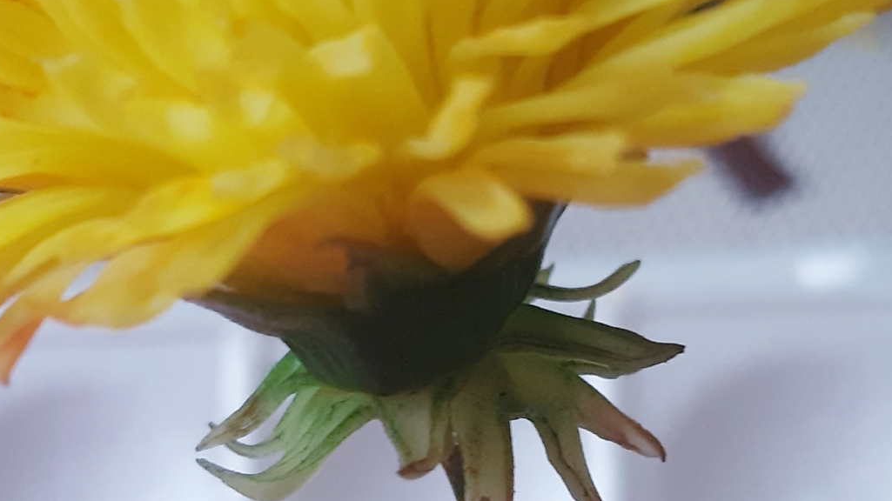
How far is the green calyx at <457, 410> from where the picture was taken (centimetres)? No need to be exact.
Close to 11 cm.
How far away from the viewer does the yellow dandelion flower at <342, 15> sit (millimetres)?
Looks like 102 mm.
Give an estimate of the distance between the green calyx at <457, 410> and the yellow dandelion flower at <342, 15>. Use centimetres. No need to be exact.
roughly 2 cm
